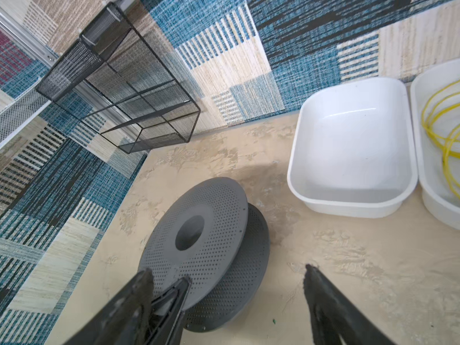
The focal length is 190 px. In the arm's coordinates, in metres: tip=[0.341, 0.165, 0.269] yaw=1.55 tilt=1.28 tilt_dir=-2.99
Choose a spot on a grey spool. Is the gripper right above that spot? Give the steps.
Grey spool: pixel (234, 291)
Spot straight below the gripper: (322, 334)
Offset right in the picture ≈ -0.081 m
Offset up in the picture ≈ 0.039 m
Picture right, in the arm's axes = (cos(yaw), sin(yaw)) = (cos(1.55), sin(1.55)) = (0.021, 1.000)
Picture up, in the arm's axes = (-sin(yaw), cos(yaw)) = (-1.000, 0.021)
Move = offset right * picture right + offset up * picture up = -0.081 * (0.021, 1.000) + 0.039 * (-1.000, 0.021) = (-0.041, -0.080) m
New position = tip + move = (0.341, 0.165) + (-0.041, -0.080) = (0.300, 0.085) m
Distance to move = sqrt((-0.041)^2 + (-0.080)^2) = 0.090 m
Lined up (within 0.02 m)? 0.090 >= 0.02, so no
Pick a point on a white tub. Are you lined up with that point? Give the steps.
White tub: pixel (352, 164)
Spot straight below the gripper: (322, 334)
Offset right in the picture ≈ 0.129 m
Offset up in the picture ≈ 0.219 m
Picture right, in the arm's axes = (cos(yaw), sin(yaw)) = (cos(1.55), sin(1.55)) = (0.021, 1.000)
Picture up, in the arm's axes = (-sin(yaw), cos(yaw)) = (-1.000, 0.021)
Move = offset right * picture right + offset up * picture up = 0.129 * (0.021, 1.000) + 0.219 * (-1.000, 0.021) = (-0.216, 0.134) m
New position = tip + move = (0.341, 0.165) + (-0.216, 0.134) = (0.125, 0.299) m
Distance to move = sqrt((-0.216)^2 + 0.134^2) = 0.254 m
Lined up (within 0.02 m)? 0.254 >= 0.02, so no
